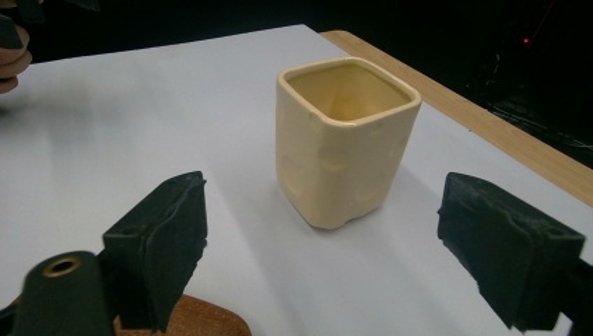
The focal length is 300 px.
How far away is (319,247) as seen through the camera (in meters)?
0.24

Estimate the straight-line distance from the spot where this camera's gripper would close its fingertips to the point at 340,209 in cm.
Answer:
12.1

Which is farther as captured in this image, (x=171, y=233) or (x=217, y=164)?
(x=217, y=164)

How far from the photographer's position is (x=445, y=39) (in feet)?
4.75

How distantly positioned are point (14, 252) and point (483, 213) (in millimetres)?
304

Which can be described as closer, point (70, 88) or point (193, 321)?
point (193, 321)

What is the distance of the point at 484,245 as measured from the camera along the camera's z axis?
7.5cm

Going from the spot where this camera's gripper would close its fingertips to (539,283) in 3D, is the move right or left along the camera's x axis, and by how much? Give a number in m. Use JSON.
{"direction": "right", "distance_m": 0.042}

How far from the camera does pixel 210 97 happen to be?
0.40 meters

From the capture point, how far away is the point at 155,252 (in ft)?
0.21

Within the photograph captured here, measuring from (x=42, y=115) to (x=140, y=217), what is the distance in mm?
392

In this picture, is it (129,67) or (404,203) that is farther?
(129,67)

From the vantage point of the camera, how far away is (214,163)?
30.7 cm

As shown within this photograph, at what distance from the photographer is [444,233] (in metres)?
0.09

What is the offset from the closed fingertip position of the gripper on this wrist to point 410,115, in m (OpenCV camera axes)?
(0.066, -0.043, 0.086)

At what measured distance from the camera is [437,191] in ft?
0.96

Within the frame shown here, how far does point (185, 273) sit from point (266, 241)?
0.549 ft

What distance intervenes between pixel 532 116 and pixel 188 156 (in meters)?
1.93

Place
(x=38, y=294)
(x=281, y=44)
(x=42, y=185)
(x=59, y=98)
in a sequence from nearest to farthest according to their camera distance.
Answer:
(x=38, y=294) < (x=42, y=185) < (x=59, y=98) < (x=281, y=44)

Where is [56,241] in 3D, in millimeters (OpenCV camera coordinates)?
(-186, 57, 235)

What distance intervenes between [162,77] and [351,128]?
0.35 meters

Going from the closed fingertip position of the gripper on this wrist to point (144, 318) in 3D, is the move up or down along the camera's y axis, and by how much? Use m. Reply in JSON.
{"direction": "down", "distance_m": 0.024}

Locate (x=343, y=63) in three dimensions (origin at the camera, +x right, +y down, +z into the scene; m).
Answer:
(0.038, -0.084, 0.242)

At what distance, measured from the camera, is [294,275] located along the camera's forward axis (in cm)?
22.2

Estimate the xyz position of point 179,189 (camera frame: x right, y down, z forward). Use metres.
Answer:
(-0.031, 0.005, 0.080)

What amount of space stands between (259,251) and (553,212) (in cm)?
27.0

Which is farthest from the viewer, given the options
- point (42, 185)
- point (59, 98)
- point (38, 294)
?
point (59, 98)
